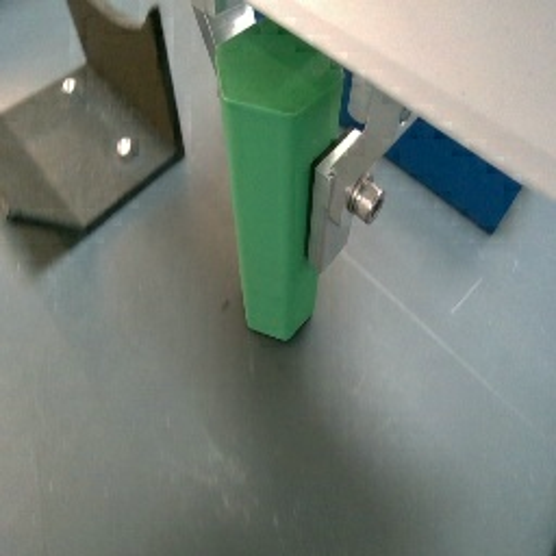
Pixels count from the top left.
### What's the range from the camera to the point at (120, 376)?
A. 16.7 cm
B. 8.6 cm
A.

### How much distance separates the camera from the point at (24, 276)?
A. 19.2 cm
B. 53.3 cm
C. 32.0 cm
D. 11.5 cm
A.

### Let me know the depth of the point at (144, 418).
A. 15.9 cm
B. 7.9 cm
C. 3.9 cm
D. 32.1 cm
A.

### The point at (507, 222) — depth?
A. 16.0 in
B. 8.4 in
B.

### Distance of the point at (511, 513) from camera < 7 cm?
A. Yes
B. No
B.

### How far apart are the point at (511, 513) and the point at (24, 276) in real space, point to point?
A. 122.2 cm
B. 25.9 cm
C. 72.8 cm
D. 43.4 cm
B.

